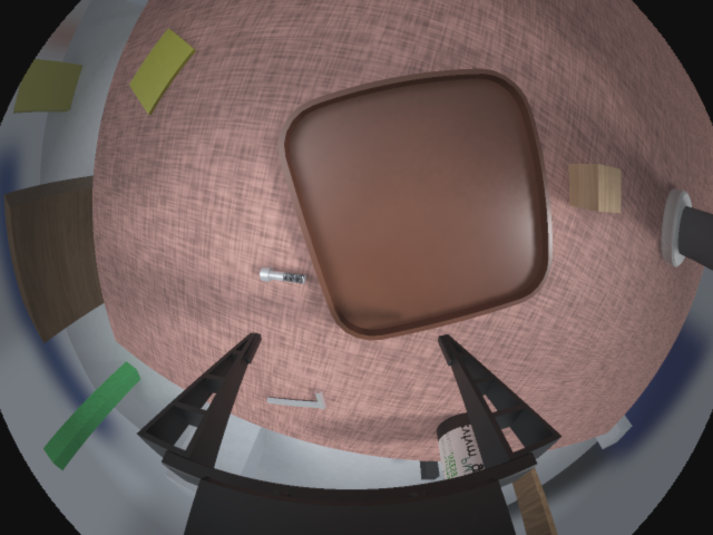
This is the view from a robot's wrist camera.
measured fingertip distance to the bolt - 2 in
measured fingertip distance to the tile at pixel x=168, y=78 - 9 in
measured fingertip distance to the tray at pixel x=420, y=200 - 3 in
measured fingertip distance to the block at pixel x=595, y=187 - 7 in
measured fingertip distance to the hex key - 4 in
